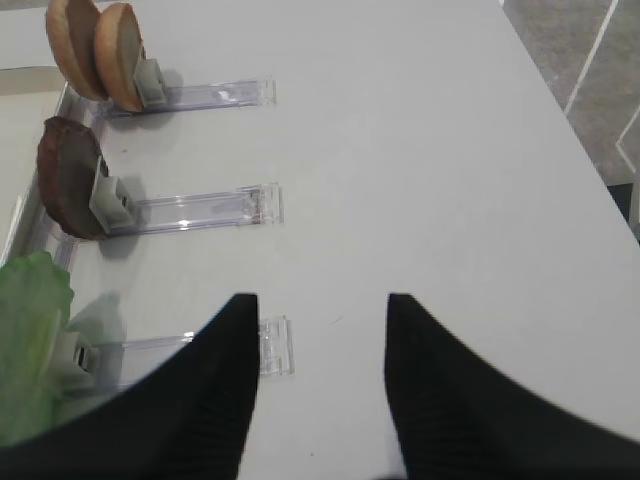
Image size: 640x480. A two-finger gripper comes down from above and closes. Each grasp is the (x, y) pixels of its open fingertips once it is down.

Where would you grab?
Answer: [[33, 186], [103, 149]]

